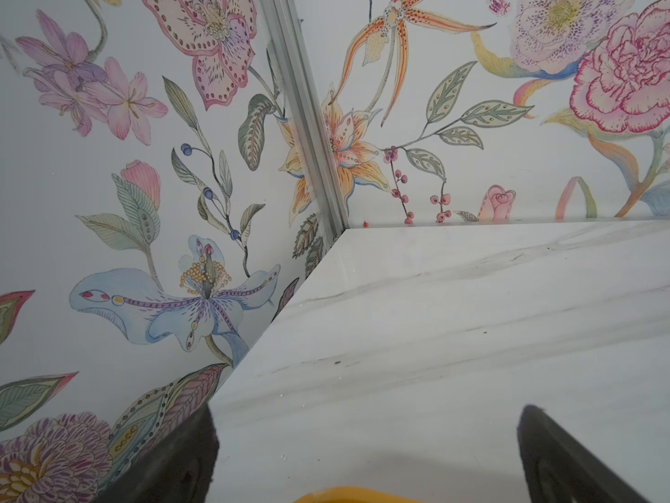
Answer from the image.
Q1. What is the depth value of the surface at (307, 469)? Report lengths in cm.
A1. The camera is 22.4 centimeters from the surface at (307, 469).

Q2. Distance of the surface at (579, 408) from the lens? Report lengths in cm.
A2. I'd say 19.7 centimeters.

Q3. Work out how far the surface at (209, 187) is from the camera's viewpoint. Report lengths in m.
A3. I'd say 0.378 meters.

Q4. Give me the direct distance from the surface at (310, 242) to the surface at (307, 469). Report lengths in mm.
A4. Roughly 363 millimeters in a straight line.

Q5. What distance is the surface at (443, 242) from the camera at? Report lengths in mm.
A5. It's about 423 millimeters away.

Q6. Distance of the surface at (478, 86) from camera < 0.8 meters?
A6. yes

